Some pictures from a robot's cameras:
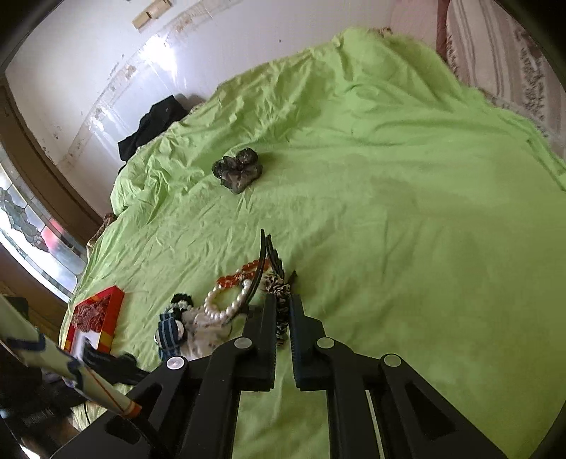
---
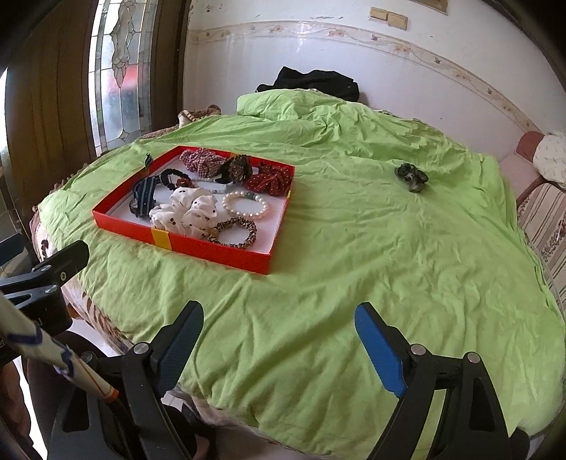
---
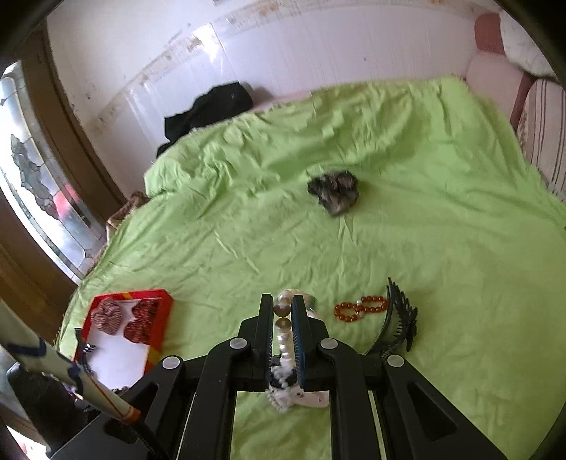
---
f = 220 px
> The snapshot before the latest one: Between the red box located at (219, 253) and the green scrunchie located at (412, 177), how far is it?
53.1 centimetres
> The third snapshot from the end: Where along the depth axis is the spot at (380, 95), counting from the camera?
27.2 centimetres
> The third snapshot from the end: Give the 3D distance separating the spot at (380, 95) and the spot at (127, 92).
95.2 centimetres
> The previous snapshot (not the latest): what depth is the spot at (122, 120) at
72.4 centimetres
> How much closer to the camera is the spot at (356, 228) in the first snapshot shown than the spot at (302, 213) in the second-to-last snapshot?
11.6 centimetres
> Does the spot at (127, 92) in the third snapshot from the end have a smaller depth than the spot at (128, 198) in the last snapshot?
yes
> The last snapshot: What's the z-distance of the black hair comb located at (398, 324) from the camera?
22.1 centimetres
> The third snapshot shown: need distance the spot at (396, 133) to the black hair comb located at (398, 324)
37.2 centimetres
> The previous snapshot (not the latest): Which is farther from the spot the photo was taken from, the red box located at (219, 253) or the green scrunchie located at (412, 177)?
the green scrunchie
